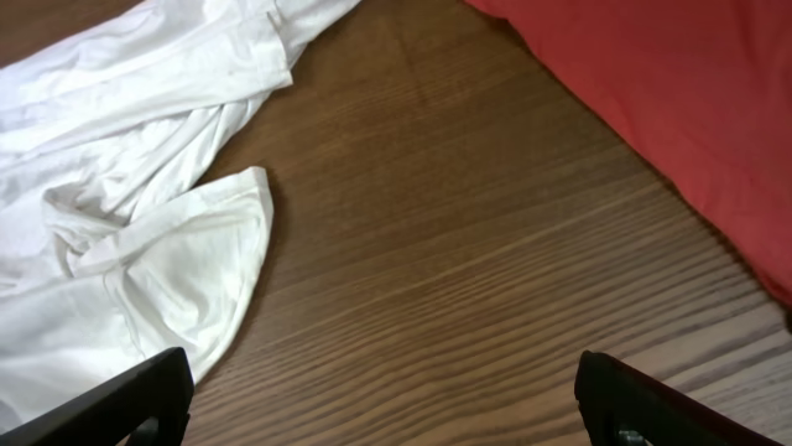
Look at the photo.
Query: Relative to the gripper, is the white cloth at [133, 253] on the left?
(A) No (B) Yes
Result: B
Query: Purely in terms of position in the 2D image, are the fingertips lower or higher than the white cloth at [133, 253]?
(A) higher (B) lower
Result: B
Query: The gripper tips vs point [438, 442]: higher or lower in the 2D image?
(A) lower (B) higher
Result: B
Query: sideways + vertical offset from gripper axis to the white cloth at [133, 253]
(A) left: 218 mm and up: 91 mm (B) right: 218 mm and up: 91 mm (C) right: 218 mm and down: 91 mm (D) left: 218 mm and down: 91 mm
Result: D
